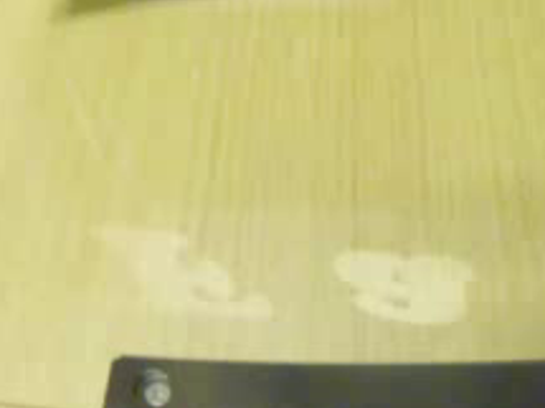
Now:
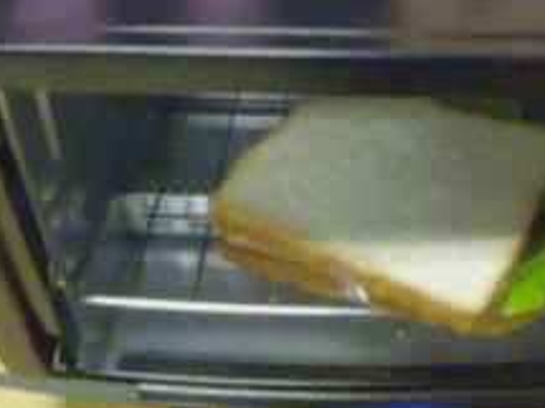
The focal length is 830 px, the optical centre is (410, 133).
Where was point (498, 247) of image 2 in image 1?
out of view
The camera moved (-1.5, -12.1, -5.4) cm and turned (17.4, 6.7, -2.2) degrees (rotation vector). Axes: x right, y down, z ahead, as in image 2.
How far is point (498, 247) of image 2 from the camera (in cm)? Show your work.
Same point in image 1: out of view, so can't triangulate
Estimated depth: about 27.1 cm
